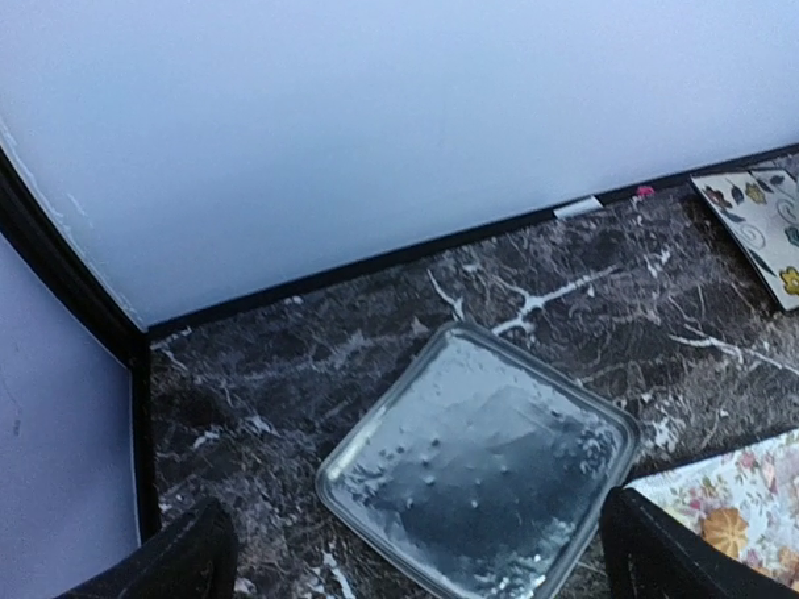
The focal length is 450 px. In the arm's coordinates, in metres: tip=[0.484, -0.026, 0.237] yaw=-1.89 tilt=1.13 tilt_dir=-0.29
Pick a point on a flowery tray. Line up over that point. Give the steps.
Flowery tray: at (777, 479)
Going straight down, the gripper lands at: (437, 579)
Offset right in the picture ~ 0.282 m
Offset up in the picture ~ 0.029 m
Picture right, in the arm's axes = (cos(yaw), sin(yaw)) = (cos(-1.89), sin(-1.89)) = (-0.314, -0.949)
Picture up, in the arm's axes = (-sin(yaw), cos(yaw)) = (0.949, -0.314)
Move = offset right * picture right + offset up * picture up = 0.282 * (-0.314, -0.949) + 0.029 * (0.949, -0.314) = (-0.061, -0.277) m
Target = tip + move = (0.484, -0.026) + (-0.061, -0.277) = (0.423, -0.303) m
Distance to move = sqrt((-0.061)**2 + (-0.277)**2) = 0.284 m
Lined up to begin with (within 0.02 m)? 0.284 >= 0.02, so no
